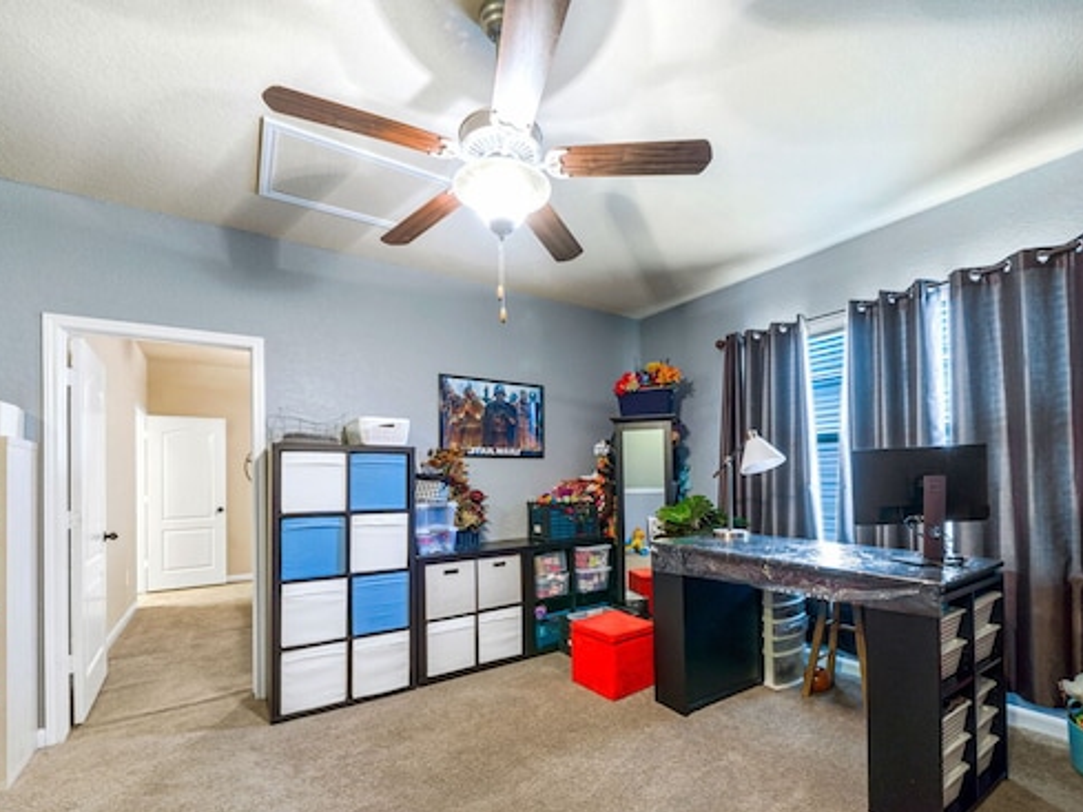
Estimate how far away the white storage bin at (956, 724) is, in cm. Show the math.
Edges: (957, 702), (949, 743)
Physical span ≈ 14.5 cm
Apparent span = √((957 - 949)² + (743 - 702)²) = 42 px
Focal length ≈ 520 px
Depth = focal length · physical span / apparent span = 520 · 14.5 / 42 = 179.5 cm
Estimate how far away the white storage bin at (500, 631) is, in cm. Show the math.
Edges: (500, 608), (500, 661)
Physical span ≈ 34.3 cm
Apparent span = 661 - 608 = 53 px
Depth = focal length · physical span / apparent span = 520 · 34.3 / 53 = 336.5 cm
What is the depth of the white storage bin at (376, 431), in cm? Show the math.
Edges: (343, 429), (410, 433)
Physical span ≈ 38.8 cm
Apparent span = √((410 - 343)² + (433 - 429)²) = 67 px
Depth = focal length · physical span / apparent span = 520 · 38.8 / 67 = 301.1 cm
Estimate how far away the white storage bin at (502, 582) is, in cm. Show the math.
Edges: (499, 556), (499, 607)
Physical span ≈ 33.7 cm
Apparent span = 607 - 556 = 51 px
Depth = focal length · physical span / apparent span = 520 · 33.7 / 51 = 343.6 cm
